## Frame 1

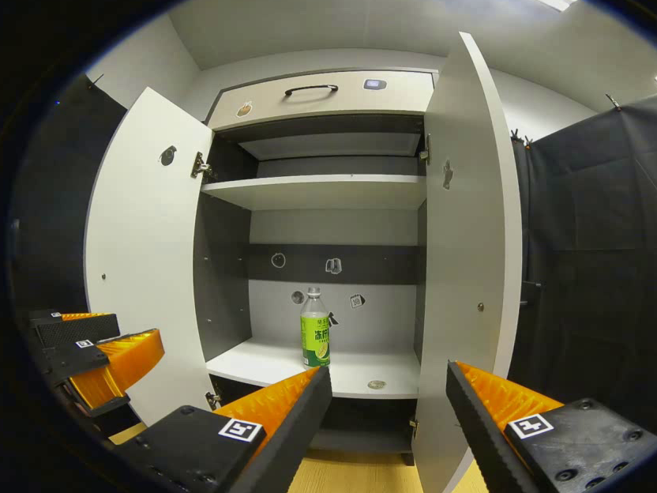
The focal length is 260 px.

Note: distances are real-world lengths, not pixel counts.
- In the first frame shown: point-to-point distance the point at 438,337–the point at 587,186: 1012 mm.
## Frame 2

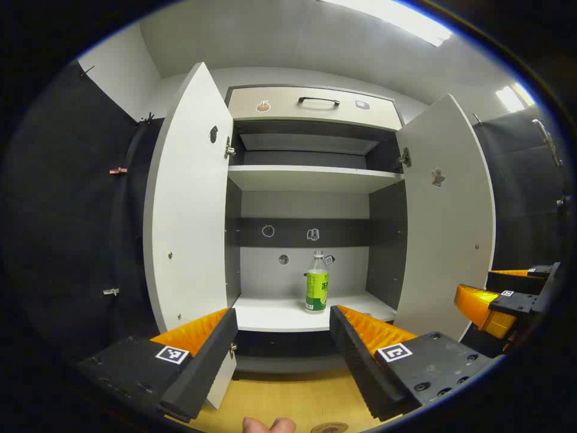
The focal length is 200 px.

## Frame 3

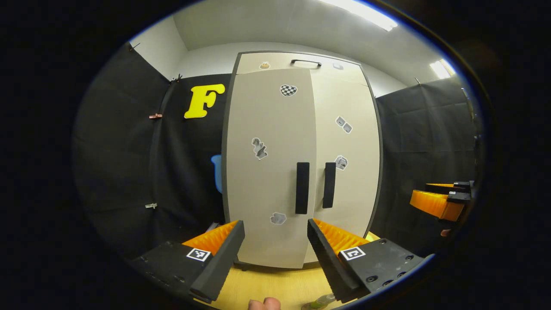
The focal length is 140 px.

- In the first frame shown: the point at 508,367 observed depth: 131 mm.
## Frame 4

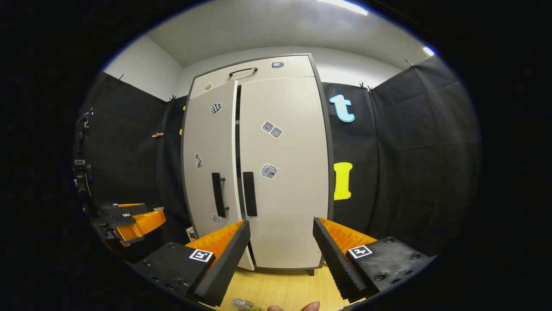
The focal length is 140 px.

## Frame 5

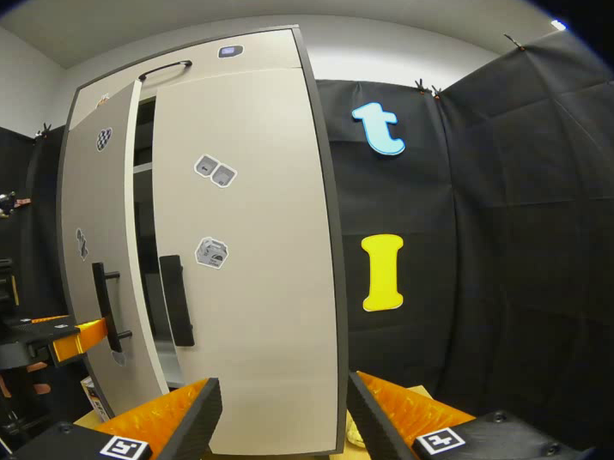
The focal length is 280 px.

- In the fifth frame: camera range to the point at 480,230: 919 mm.
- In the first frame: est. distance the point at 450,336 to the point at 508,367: 119 mm.
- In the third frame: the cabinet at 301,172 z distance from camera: 307 mm.
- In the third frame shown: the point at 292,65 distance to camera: 430 mm.
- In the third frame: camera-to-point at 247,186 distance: 360 mm.
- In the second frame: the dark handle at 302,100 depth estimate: 467 mm.
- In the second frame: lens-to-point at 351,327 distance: 106 mm.
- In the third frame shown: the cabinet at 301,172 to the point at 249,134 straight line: 181 mm.
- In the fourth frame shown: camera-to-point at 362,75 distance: 1145 mm.
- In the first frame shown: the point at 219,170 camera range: 555 mm.
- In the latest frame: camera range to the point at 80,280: 339 mm.
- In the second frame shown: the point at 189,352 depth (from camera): 69 mm.
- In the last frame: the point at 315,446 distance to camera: 359 mm.
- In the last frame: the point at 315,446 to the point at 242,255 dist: 426 mm.
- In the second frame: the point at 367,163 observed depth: 713 mm.
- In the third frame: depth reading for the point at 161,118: 732 mm.
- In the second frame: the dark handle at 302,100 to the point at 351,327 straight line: 595 mm.
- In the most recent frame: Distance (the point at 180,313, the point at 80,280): 206 mm.
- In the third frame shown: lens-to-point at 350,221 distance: 355 mm.
